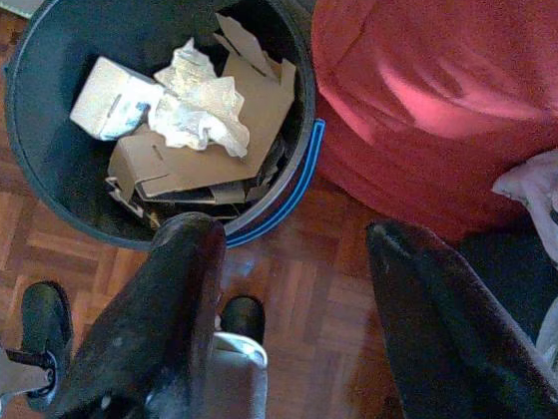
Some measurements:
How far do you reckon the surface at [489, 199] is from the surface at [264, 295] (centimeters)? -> 36.8 cm
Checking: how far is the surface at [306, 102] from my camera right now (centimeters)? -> 38.4 cm
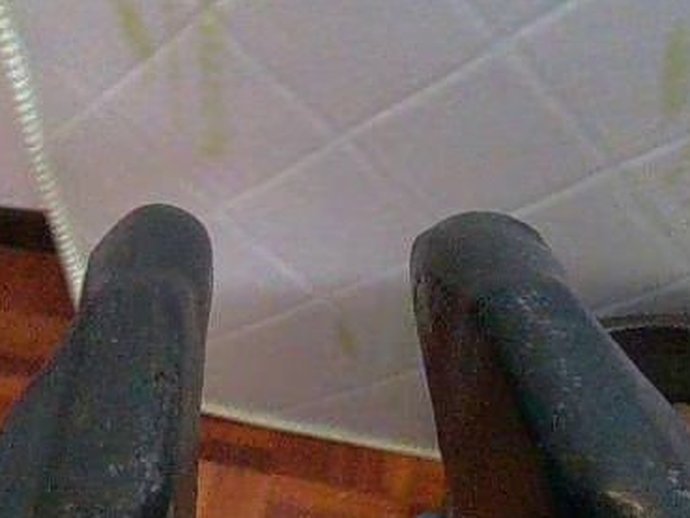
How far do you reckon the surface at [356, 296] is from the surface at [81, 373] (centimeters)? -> 49.3 cm
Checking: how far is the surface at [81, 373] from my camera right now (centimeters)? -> 6.3 cm
